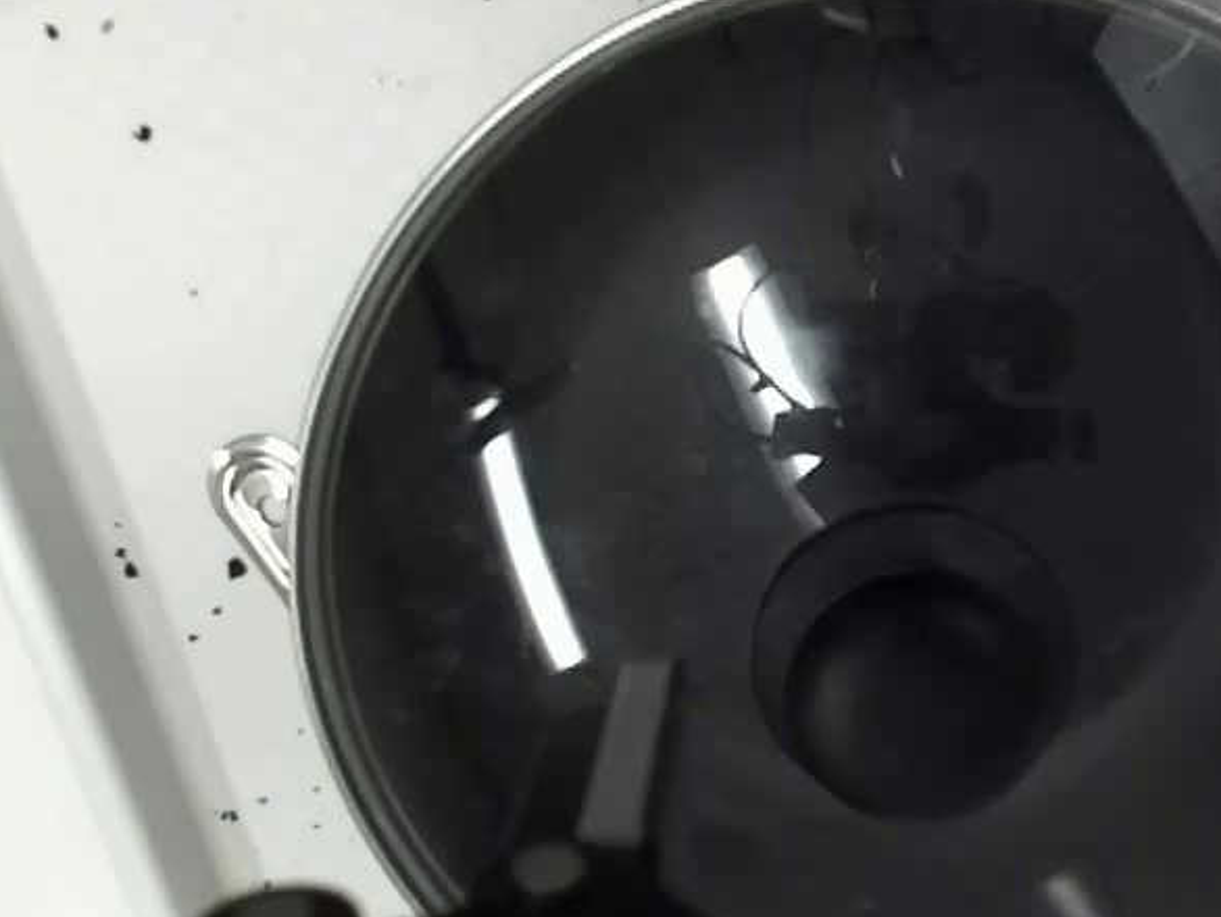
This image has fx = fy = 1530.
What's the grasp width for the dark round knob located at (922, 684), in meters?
0.04
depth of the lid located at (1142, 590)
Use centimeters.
40
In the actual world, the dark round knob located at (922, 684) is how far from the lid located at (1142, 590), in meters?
0.16
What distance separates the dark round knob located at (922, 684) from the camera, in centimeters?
25
